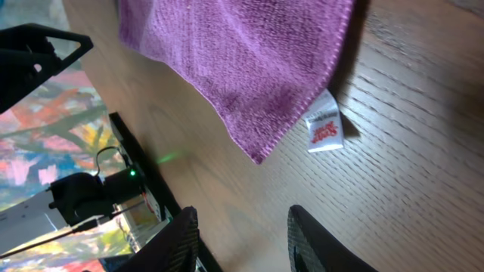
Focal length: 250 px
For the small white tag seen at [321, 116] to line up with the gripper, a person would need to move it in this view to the left.
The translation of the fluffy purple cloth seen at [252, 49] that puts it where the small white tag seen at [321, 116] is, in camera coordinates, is 3.6 centimetres to the right, 4.3 centimetres down and 1.9 centimetres back.
